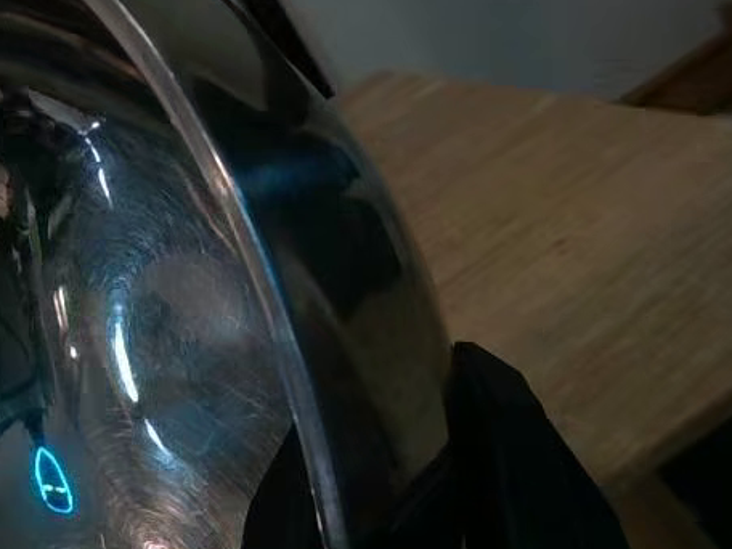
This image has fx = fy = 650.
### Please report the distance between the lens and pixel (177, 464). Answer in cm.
About 15.2cm.

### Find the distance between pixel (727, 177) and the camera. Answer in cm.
About 26.1cm.

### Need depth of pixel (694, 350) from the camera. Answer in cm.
About 20.7cm.

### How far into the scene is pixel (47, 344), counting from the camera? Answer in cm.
About 16.2cm.

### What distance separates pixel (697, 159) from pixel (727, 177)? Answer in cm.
About 2.3cm.

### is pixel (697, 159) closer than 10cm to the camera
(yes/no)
No.

